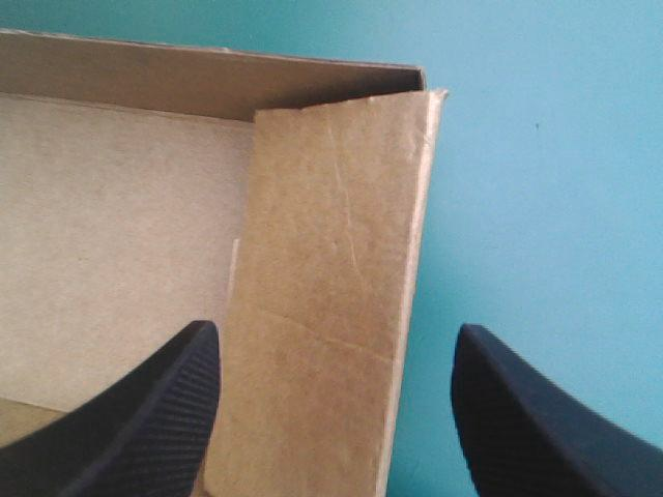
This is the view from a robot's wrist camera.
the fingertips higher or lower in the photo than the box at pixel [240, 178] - lower
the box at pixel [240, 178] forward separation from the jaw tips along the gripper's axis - 6.5 inches
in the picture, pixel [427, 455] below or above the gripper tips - below
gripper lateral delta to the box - 2.0 inches left
